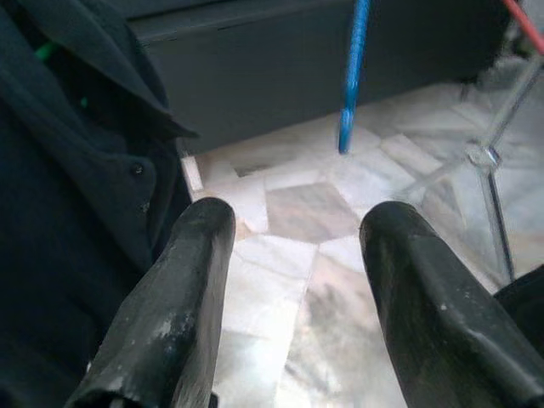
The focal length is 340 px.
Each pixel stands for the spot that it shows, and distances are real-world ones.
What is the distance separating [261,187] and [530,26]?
32.86 inches

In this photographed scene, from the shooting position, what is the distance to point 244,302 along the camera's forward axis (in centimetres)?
85.6

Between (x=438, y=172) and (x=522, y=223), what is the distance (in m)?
0.324

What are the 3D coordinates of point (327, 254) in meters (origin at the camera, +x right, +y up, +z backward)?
(0.153, -0.139, -0.937)

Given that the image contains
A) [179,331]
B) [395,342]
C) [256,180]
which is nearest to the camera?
[179,331]

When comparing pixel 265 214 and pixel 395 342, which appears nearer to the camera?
pixel 395 342

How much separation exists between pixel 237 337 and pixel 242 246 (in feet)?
0.875

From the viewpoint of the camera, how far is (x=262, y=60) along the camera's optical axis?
0.862 meters

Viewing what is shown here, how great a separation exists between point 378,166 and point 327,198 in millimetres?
240

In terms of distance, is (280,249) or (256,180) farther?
(256,180)

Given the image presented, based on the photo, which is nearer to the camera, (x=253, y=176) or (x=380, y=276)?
(x=380, y=276)

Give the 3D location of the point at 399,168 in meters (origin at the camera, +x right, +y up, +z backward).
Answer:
(0.437, 0.121, -1.162)

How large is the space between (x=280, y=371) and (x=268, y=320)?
12.2 cm

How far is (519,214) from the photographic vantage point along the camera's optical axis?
0.978m

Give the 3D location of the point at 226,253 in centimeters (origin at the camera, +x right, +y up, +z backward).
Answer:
(-1.3, -1.4, -9.4)

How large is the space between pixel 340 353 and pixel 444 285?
2.517 ft

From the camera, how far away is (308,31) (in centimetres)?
85.6

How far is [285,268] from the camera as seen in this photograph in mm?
919

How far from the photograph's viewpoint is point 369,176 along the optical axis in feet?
3.764

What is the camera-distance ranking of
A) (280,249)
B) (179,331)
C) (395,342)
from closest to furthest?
(179,331), (395,342), (280,249)

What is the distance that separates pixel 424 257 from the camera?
0.227 ft

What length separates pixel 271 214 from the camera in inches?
41.73

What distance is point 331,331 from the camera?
2.578ft
